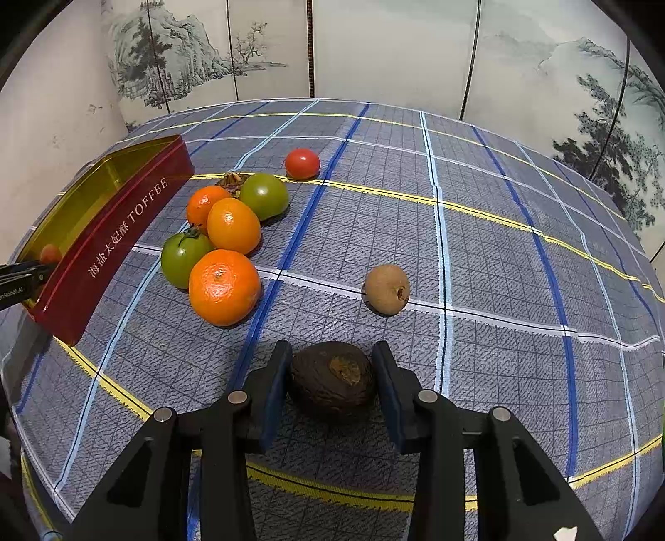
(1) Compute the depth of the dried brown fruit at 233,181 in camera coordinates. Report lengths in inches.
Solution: The depth is 7.3 inches.
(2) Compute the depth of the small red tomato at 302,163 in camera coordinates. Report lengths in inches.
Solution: The depth is 8.1 inches.
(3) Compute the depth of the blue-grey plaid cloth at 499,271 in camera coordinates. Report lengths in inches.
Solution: The depth is 6.3 inches.
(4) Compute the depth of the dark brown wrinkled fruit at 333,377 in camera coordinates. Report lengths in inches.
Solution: The depth is 3.7 inches.
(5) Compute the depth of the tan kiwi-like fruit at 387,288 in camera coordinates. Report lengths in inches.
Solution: The depth is 5.0 inches.
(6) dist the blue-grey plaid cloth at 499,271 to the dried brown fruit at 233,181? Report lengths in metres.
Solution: About 0.219 metres apart.
